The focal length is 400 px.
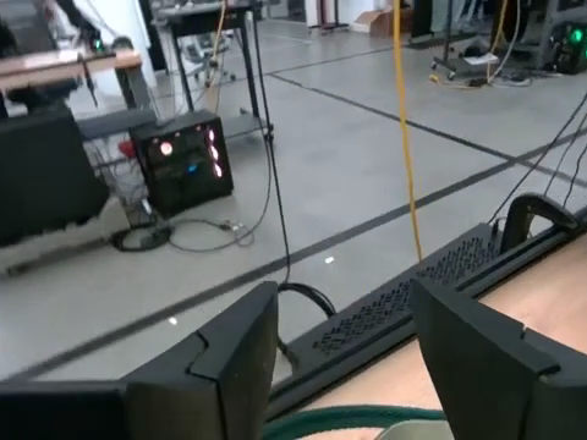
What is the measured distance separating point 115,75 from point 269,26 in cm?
438.4

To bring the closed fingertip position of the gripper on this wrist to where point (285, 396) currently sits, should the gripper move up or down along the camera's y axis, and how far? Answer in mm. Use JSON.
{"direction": "down", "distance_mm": 115}

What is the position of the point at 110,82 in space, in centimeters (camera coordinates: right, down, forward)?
(-113.9, -85.8, 250.0)

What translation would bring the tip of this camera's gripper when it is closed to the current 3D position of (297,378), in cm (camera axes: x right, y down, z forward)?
(-1.0, 10.6, 20.4)

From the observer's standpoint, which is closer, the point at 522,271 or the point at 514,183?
the point at 522,271

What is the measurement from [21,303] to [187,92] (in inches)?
71.98

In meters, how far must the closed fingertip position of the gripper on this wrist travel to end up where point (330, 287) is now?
1.613

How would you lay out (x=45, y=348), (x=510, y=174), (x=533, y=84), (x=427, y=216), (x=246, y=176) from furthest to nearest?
1. (x=533, y=84)
2. (x=246, y=176)
3. (x=510, y=174)
4. (x=427, y=216)
5. (x=45, y=348)

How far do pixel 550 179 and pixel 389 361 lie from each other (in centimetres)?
236.0

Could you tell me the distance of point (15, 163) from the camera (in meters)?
1.846

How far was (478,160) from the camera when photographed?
2.506 metres

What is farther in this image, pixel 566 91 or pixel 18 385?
pixel 566 91

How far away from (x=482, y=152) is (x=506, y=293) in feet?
8.225

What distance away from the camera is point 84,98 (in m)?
2.474

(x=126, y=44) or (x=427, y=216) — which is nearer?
(x=427, y=216)

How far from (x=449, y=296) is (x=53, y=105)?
2437 mm

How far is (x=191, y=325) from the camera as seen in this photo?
1.592m

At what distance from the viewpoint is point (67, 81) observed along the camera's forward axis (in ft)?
7.386

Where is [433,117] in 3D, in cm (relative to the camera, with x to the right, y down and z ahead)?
(115.3, -83.9, 322.4)

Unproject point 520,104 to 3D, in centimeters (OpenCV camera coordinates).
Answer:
(191.8, -97.6, 327.6)

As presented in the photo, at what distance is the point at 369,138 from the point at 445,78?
168.8 centimetres

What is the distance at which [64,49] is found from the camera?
2423 millimetres

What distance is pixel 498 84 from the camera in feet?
12.325

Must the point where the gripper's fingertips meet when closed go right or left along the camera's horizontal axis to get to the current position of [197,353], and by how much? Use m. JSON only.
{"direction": "left", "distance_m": 0.029}

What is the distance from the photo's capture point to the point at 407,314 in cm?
35.7

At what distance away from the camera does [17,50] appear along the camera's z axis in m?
2.400

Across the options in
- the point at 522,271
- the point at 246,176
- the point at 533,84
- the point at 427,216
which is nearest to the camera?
the point at 522,271
